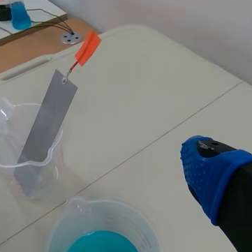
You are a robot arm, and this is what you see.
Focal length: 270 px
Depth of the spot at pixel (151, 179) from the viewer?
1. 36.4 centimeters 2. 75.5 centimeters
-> 1
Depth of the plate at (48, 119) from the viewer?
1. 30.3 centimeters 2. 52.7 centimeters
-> 1
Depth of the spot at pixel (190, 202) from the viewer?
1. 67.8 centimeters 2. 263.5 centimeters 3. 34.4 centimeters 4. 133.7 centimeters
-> 3
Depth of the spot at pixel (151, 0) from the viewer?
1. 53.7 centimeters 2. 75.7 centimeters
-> 2
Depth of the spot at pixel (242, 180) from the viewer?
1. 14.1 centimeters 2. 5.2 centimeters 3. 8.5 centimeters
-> 3
